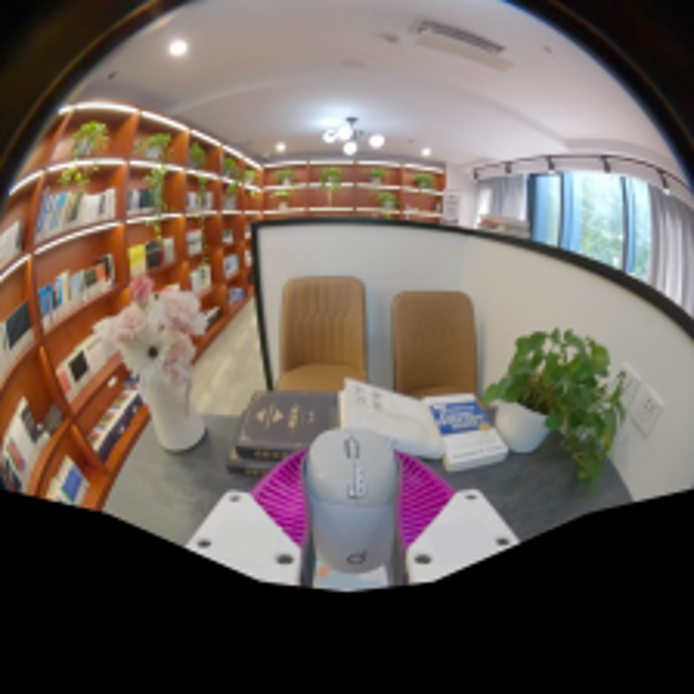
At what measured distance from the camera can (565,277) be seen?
61.4 centimetres

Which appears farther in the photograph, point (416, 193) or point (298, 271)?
point (416, 193)

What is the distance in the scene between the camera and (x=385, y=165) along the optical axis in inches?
148.06

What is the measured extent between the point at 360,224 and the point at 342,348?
63.3 centimetres

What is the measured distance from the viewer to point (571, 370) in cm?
33.5

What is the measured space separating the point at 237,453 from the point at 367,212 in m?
4.506

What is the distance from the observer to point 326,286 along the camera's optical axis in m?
1.268

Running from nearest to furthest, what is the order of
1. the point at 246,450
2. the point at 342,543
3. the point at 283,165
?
the point at 342,543, the point at 246,450, the point at 283,165

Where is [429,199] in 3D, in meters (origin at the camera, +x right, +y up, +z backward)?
(1.410, 2.535, -4.055)

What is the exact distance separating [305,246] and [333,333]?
467mm

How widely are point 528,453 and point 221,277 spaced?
318.9cm

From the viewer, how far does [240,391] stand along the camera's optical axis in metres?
1.973

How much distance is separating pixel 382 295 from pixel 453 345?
485 millimetres

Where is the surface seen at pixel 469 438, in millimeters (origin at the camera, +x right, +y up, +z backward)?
(254, -192, -503)

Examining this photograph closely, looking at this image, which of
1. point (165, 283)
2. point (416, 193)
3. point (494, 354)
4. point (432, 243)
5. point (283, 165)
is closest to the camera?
point (494, 354)

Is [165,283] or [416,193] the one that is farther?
[416,193]

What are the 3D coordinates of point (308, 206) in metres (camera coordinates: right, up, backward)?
(-0.662, 2.358, -4.101)

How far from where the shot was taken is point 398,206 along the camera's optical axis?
4.138 metres

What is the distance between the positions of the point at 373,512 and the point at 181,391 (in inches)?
19.08

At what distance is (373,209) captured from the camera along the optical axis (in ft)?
13.665

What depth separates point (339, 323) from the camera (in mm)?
1316

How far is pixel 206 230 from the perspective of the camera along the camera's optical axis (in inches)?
100.90

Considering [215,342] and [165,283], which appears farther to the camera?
[215,342]
